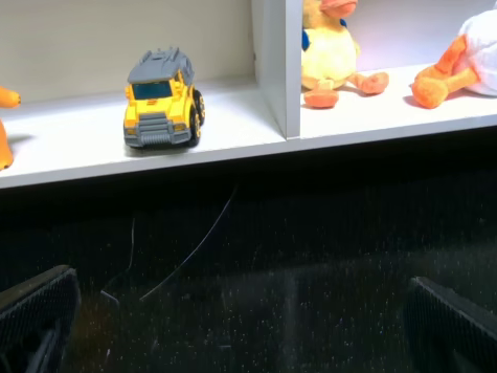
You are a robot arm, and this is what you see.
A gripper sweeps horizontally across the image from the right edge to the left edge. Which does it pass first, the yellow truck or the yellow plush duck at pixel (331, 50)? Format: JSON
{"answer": "the yellow plush duck"}
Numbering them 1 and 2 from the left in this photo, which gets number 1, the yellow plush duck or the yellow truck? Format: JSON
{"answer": "the yellow truck"}
